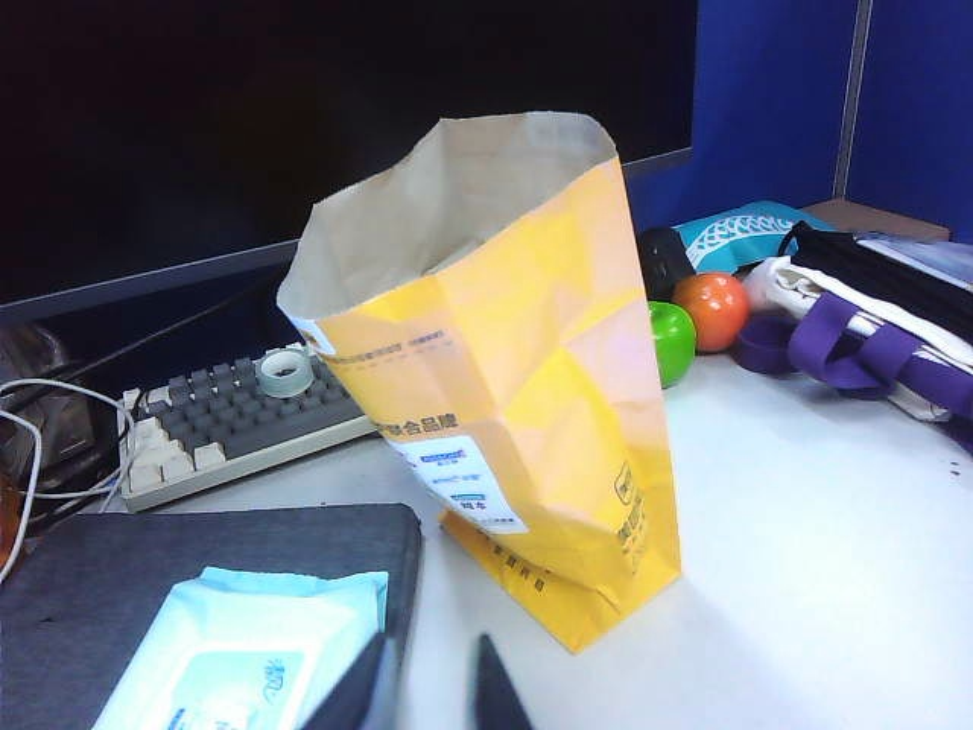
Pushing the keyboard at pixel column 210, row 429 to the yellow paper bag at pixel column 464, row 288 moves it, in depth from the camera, closer
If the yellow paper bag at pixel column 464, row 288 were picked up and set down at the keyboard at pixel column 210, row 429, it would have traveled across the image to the left.
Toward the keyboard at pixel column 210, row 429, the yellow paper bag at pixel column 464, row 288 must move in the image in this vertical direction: down.
